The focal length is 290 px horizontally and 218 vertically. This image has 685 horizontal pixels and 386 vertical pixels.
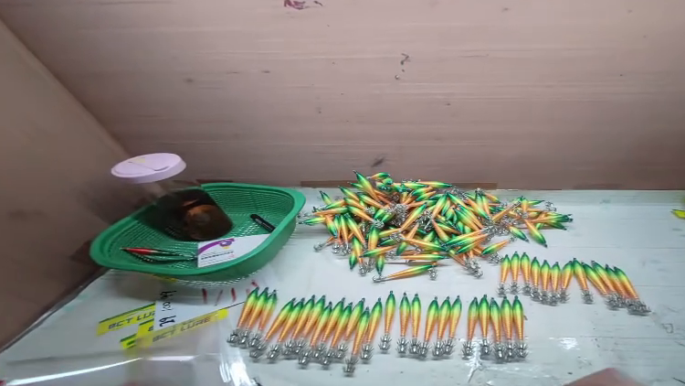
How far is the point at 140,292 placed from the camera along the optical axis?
50.4 centimetres

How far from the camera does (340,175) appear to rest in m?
0.573

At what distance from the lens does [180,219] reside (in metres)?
0.598

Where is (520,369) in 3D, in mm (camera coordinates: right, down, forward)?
(204, 273, 266)

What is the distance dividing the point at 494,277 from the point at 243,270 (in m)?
0.386

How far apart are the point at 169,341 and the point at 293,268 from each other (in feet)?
0.628

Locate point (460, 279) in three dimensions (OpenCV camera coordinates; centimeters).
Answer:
(18.1, 17.7, 40.0)

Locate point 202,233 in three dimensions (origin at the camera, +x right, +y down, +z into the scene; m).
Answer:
(-0.252, 0.106, 0.598)

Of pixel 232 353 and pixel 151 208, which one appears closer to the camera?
pixel 232 353

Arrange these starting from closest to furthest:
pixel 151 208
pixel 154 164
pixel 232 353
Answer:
pixel 232 353 → pixel 154 164 → pixel 151 208

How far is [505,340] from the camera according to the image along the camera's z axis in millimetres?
297

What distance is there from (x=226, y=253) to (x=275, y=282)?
111 millimetres

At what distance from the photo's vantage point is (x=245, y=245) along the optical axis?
1.745 ft

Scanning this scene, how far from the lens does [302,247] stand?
1.769ft

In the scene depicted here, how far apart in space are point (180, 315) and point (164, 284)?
0.316 ft

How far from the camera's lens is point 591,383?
17.3 cm

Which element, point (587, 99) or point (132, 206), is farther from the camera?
point (132, 206)

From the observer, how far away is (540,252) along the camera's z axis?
41.8 centimetres

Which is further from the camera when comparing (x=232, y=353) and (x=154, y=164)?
(x=154, y=164)

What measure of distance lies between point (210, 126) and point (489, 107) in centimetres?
46.7

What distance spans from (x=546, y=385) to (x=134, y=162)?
67.0cm

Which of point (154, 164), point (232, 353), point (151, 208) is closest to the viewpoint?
point (232, 353)

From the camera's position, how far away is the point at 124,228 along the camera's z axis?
0.565 meters
